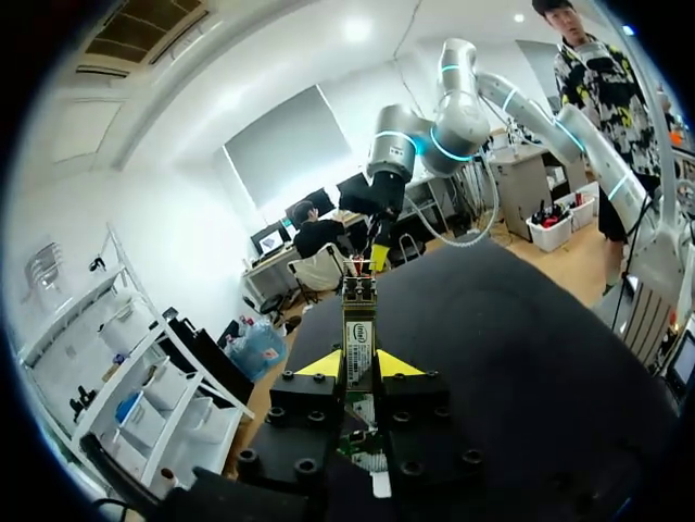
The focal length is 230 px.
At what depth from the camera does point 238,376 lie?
5.289 ft

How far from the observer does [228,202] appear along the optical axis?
3008 millimetres

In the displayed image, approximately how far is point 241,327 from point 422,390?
7.711 feet

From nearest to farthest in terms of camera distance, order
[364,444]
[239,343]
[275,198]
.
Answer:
[364,444]
[239,343]
[275,198]

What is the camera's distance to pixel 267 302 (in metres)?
2.449

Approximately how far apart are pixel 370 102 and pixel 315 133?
866mm

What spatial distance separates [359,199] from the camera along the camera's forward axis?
0.391 m

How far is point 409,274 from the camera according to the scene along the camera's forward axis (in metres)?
0.700

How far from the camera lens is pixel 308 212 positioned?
204.7 cm

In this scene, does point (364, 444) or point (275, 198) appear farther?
point (275, 198)

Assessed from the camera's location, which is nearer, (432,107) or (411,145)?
(411,145)

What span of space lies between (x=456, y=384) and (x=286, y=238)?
10.040 ft

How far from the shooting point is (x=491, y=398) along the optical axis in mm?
251

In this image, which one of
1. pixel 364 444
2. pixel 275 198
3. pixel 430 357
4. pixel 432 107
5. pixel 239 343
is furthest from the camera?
pixel 275 198

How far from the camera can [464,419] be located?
0.248 m

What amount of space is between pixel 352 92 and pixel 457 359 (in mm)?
3266

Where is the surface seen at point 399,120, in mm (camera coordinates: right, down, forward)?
(85, -304, 403)

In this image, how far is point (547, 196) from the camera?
4.685 ft

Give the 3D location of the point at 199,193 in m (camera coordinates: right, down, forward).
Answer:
(-2.154, -0.986, 2.435)

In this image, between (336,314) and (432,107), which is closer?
(336,314)

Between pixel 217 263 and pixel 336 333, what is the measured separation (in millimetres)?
2476

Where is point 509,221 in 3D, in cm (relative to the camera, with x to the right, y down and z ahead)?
(147.8, -43.5, 185.0)

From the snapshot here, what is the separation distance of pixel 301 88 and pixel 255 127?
87.4cm
